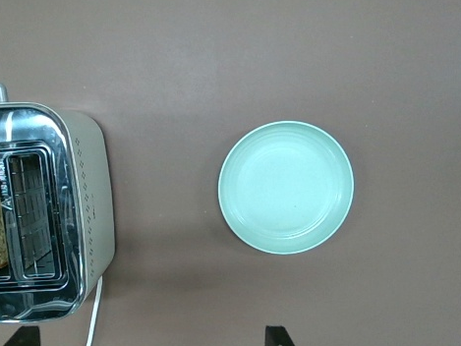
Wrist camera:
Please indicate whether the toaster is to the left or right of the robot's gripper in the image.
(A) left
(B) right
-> A
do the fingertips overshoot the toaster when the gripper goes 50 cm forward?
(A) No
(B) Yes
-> B
